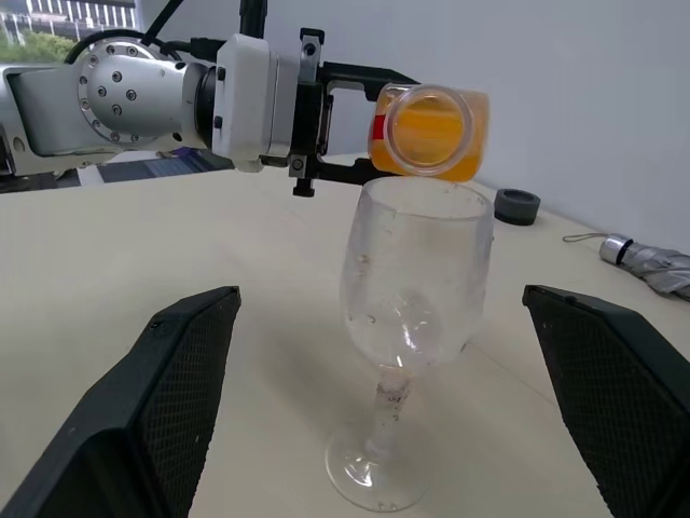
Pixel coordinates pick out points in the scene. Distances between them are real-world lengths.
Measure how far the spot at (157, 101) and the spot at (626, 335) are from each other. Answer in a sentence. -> Measured point to point, the spot at (157, 101) and the spot at (626, 335) are 24.1 centimeters apart.
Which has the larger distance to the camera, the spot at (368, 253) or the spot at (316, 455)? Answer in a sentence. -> Of the spot at (368, 253) and the spot at (316, 455), the one sitting further away is the spot at (316, 455).
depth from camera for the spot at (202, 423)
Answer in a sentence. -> Relative to the camera, the spot at (202, 423) sits at a depth of 7.7 centimeters.
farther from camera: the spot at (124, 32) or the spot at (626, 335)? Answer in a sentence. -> Measured from the camera, the farther of the spot at (124, 32) and the spot at (626, 335) is the spot at (124, 32).
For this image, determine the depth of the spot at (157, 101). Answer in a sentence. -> From the viewpoint of this photo, the spot at (157, 101) is 23.3 centimeters away.
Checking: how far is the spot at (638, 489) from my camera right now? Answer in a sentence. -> The camera sees the spot at (638, 489) at a depth of 6.4 centimeters.
